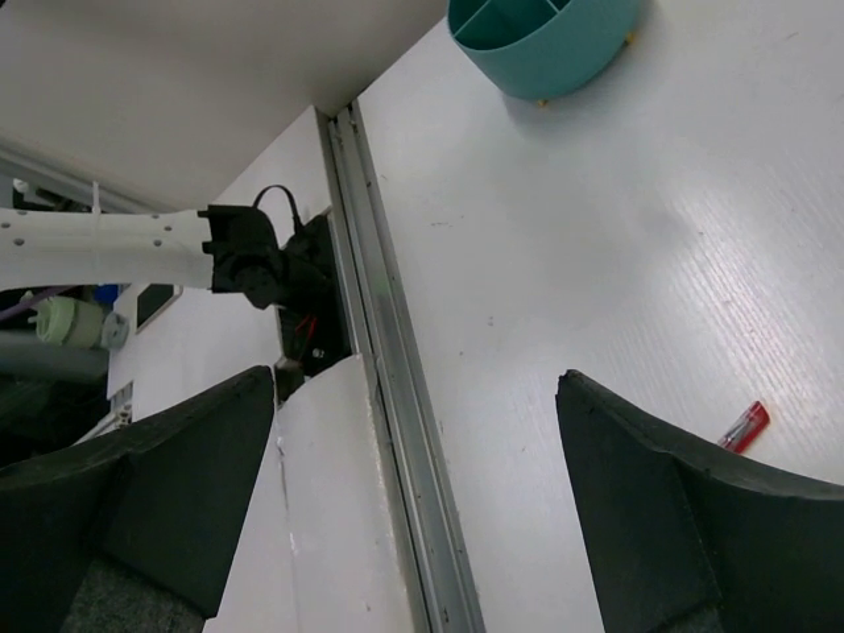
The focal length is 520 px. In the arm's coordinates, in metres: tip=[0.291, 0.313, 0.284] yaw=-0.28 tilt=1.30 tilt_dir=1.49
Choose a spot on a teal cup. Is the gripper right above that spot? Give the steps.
Teal cup: pixel (541, 49)
Going straight down, the gripper lands at: (657, 455)
Error right in the image: about -0.021 m
Error up in the image: about 0.301 m
Image right, in the arm's axes = (cos(yaw), sin(yaw)) = (cos(-0.28), sin(-0.28)) = (0.961, -0.276)
Image up, in the arm's axes = (-sin(yaw), cos(yaw)) = (0.276, 0.961)
Move = error right * image right + error up * image up = -0.021 * (0.961, -0.276) + 0.301 * (0.276, 0.961) = (0.063, 0.295) m
Goal = tip + move = (0.291, 0.313) + (0.063, 0.295) = (0.354, 0.608) m
Distance to move = sqrt(0.063^2 + 0.295^2) = 0.302 m
Lined up (within 0.02 m)? 0.302 >= 0.02, so no
